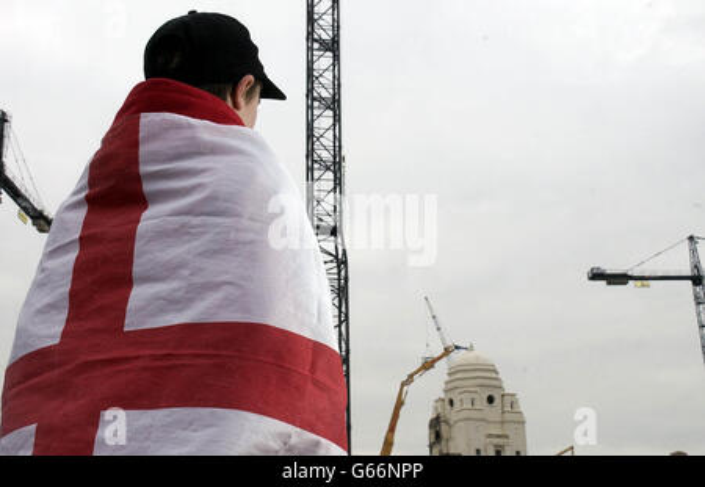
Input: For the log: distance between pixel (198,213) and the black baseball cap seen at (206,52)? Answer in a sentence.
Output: My estimate is 0.26 m.
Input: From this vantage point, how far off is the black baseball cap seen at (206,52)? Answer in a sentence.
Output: It's 2.13 m away.
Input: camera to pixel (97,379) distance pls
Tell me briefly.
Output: Estimated at 2.10 m.
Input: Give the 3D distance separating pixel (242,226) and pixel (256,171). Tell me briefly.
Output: Best guess: 0.09 m.
